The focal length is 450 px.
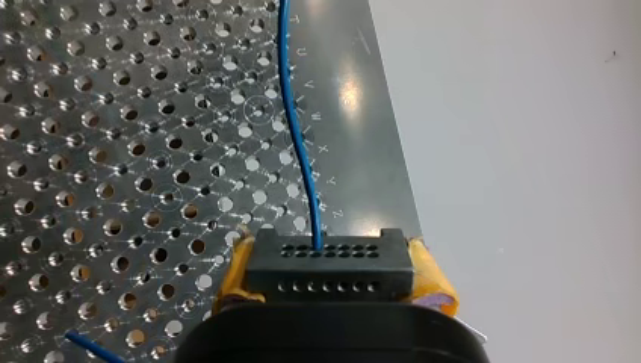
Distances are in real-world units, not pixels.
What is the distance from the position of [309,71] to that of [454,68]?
102mm

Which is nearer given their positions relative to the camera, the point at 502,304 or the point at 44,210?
the point at 44,210

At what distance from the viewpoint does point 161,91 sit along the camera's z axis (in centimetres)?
25.7

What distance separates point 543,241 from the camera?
31.1cm

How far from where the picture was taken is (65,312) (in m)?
0.237

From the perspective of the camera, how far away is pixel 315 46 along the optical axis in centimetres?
27.7

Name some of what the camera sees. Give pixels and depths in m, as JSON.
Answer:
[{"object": "black connector", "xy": [325, 274], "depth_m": 0.108}]

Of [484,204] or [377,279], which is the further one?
[484,204]

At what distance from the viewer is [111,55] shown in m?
0.253

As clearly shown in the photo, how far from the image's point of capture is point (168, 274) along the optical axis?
249 millimetres

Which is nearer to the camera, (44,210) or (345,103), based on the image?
(44,210)

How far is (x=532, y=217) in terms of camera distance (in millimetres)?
310

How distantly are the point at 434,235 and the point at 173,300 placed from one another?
0.163m

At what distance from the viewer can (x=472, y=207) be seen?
0.301 m

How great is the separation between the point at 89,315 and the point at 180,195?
77 mm

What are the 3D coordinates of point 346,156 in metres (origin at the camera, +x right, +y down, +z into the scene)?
(0.015, -0.023, 0.275)

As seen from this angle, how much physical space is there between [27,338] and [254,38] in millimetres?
202

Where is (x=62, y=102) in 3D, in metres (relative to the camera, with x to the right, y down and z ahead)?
(-0.140, -0.050, 0.246)
